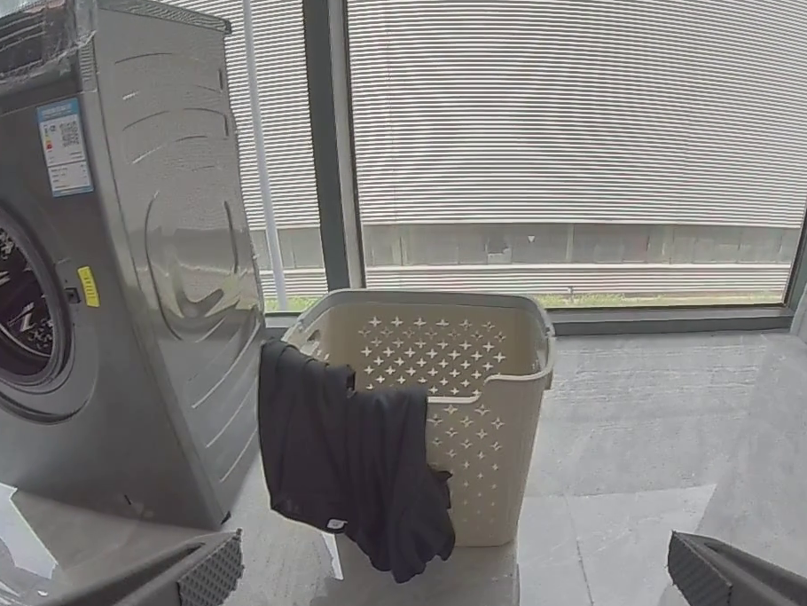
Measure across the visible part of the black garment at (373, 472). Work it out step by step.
Real span ≈ 26.8 cm
Edge pixels: (258, 435), (450, 497)
Apparent span = sqrt((450 - 258)^2 + (497 - 435)^2) = 202 px
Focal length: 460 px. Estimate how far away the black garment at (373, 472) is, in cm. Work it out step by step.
Distance from the camera = focal length * real span / apparent span = 460 * 26.8 / 202 = 61.0 cm
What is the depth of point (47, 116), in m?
0.404
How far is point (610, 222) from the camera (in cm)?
128.5
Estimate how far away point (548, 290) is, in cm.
138.2
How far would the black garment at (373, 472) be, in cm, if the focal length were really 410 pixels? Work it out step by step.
Distance from the camera = focal length * real span / apparent span = 410 * 26.8 / 202 = 54.4 cm
